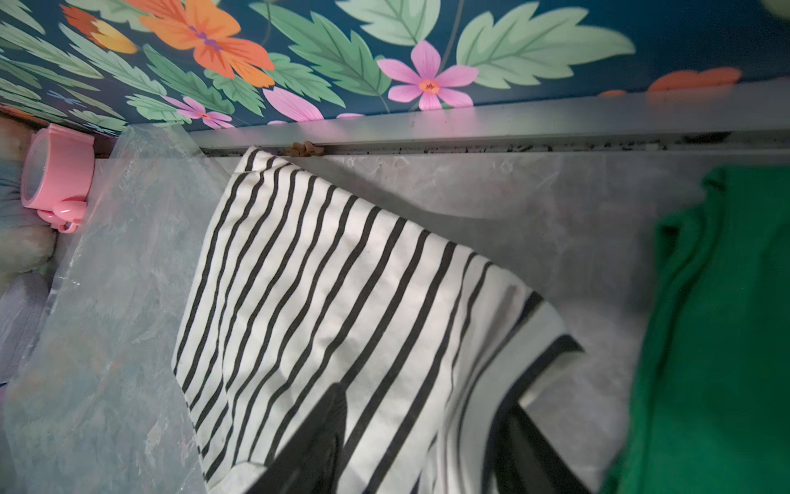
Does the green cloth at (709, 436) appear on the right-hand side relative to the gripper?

Yes

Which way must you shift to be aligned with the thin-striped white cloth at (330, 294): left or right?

left

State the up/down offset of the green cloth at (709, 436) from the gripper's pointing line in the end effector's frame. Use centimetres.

down: 0.9

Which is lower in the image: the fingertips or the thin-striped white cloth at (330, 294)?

The fingertips

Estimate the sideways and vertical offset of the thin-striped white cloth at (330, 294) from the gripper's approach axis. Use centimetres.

left: 5.1, down: 2.4

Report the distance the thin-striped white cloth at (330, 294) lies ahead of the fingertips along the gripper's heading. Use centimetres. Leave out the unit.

8.7

